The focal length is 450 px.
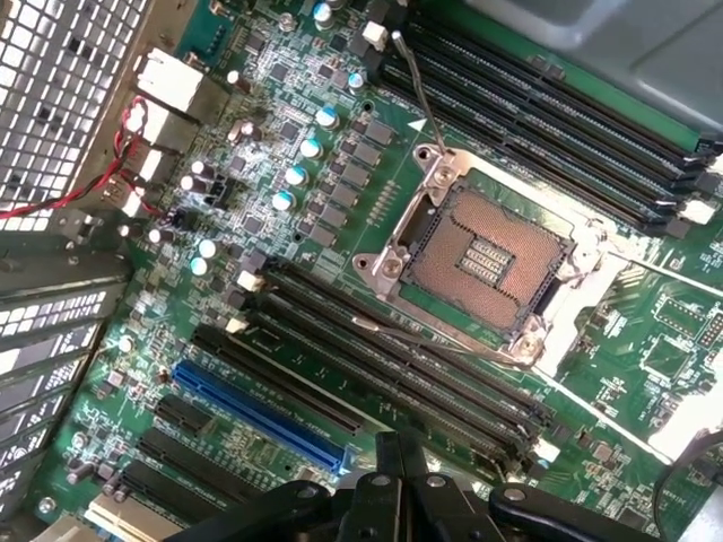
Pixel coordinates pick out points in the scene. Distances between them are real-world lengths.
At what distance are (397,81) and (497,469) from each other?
0.18m

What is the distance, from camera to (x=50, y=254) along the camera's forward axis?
18.5 cm

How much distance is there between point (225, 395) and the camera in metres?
0.21

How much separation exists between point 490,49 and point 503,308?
0.371ft

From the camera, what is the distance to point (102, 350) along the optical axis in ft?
0.73

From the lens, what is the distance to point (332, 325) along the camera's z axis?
0.21 meters

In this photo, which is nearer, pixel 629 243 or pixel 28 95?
pixel 28 95

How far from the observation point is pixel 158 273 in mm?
216

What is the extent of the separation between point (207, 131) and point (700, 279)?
9.14 inches

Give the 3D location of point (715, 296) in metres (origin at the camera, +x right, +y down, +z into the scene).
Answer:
(0.156, 0.009, 0.193)

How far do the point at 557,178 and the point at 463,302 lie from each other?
6.7cm

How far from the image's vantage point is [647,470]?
203 mm

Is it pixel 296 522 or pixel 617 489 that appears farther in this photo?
pixel 617 489

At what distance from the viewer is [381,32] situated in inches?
6.97

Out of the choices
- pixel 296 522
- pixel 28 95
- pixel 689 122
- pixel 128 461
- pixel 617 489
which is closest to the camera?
pixel 296 522

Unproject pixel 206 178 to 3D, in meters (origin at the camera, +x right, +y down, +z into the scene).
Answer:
(-0.072, -0.045, 0.206)

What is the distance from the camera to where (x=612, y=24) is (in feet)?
0.52

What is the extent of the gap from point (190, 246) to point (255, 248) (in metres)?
0.03

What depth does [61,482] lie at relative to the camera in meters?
0.23

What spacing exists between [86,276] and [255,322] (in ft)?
0.24

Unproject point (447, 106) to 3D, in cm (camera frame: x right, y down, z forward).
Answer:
(3.8, -7.4, 19.2)

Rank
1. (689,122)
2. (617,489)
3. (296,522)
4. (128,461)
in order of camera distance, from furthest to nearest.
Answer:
(128,461) > (617,489) > (689,122) > (296,522)

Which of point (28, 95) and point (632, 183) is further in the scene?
point (632, 183)
